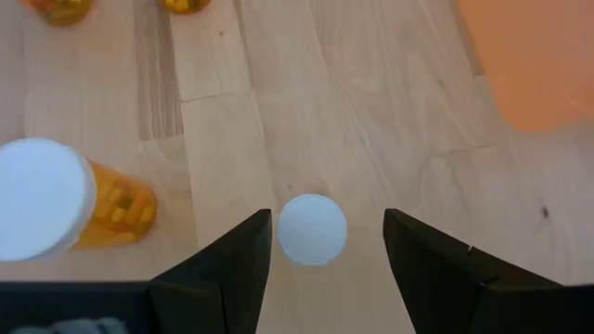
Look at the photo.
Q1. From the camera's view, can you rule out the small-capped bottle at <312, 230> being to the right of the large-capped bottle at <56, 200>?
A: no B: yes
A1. A

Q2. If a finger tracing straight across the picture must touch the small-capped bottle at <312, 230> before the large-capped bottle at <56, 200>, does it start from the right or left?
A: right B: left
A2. A

